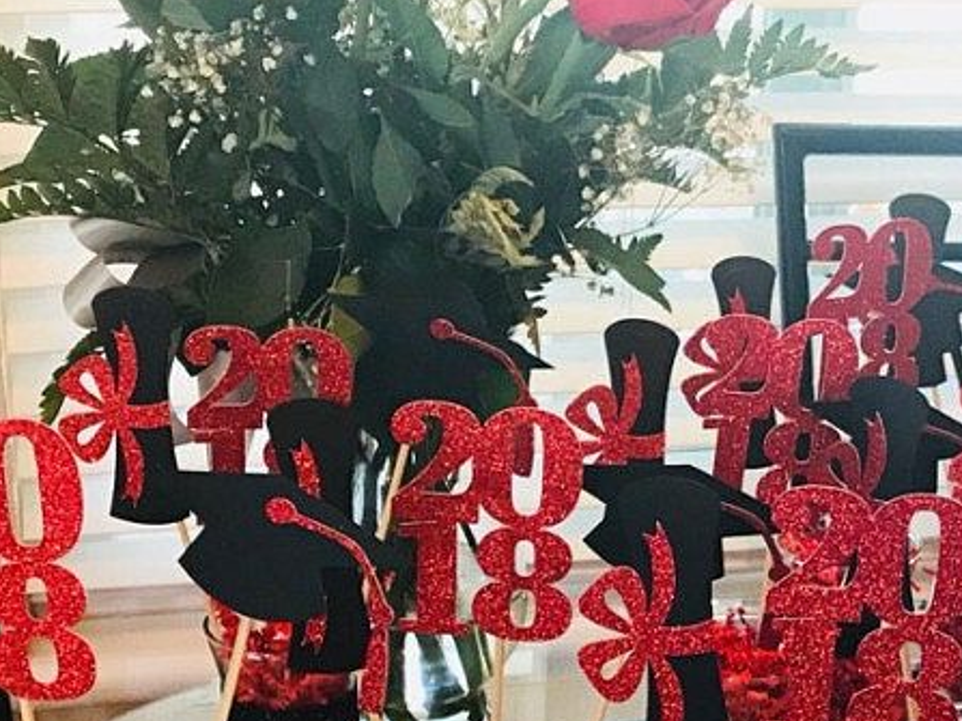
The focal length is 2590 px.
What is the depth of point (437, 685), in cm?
107.4
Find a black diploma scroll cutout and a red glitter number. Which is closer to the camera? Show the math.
Black diploma scroll cutout: pixel (145, 392), depth ≈ 85.6 cm
Red glitter number: pixel (526, 526), depth ≈ 77.2 cm
Compare the depths: 77.2 < 85.6
Closer to the camera: red glitter number
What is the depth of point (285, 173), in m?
0.970
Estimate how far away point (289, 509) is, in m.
0.729
